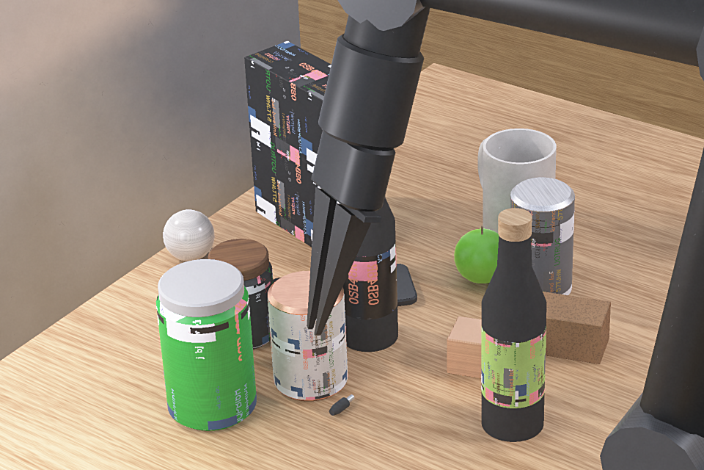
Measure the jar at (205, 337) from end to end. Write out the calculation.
Real size ≈ 16.3 cm
Edge pixels: (197, 260), (216, 429)
Size in the image = √((216 - 197)² + (429 - 260)²) = 170 px
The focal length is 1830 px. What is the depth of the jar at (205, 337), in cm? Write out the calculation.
Depth = focal length × real size / size in the image = 1830 × 16.3 / 170 = 175.5 cm
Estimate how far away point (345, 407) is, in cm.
177.8
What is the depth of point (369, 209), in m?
1.494
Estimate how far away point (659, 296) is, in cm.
193.1
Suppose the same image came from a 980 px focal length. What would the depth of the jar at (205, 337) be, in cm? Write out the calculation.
Depth = focal length × real size / size in the image = 980 × 16.3 / 170 = 94.0 cm
